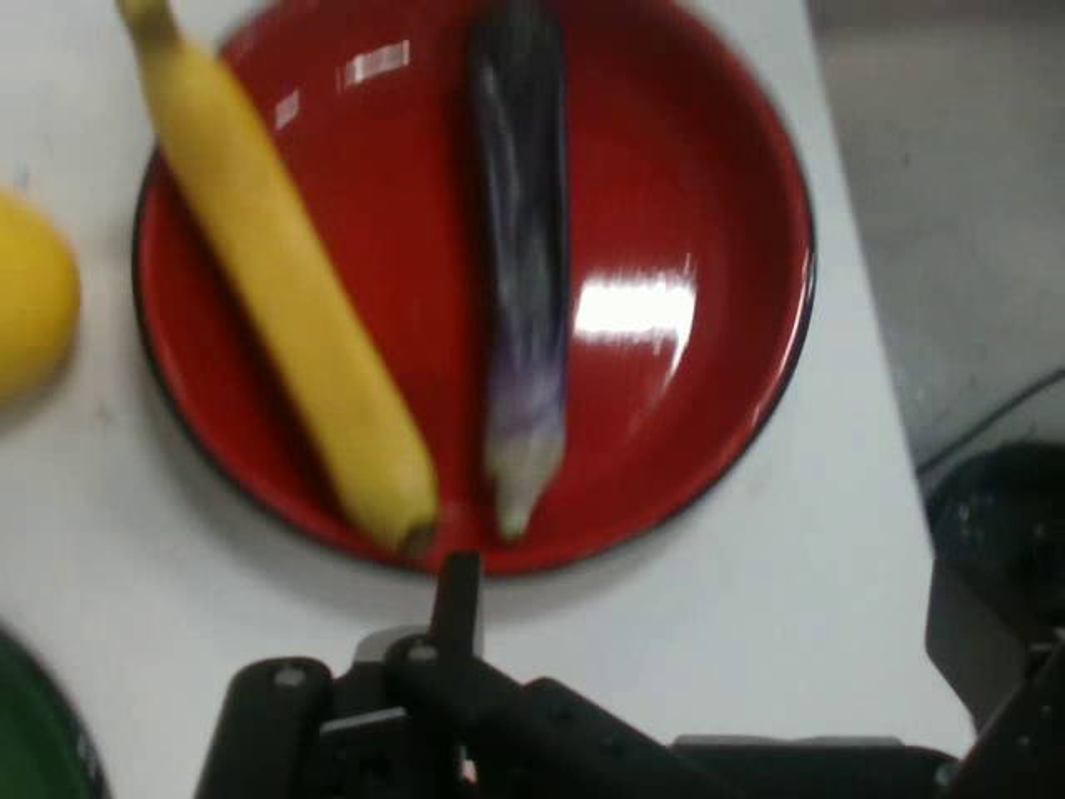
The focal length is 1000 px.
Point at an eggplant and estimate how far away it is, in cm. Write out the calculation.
Pixel: (525, 250)
Endpoints: (488, 271), (569, 267)
Size in the image = sqrt((569 - 488)**2 + (271 - 267)**2) = 81 px
True size ~ 3.0 cm
Depth = focal length * true size / size in the image = 1000 * 3.0 / 81 = 37.0 cm
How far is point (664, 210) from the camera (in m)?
0.402
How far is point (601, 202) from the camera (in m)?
0.403
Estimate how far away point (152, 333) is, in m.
0.336
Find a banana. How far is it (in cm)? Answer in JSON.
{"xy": [285, 283], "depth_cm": 34.0}
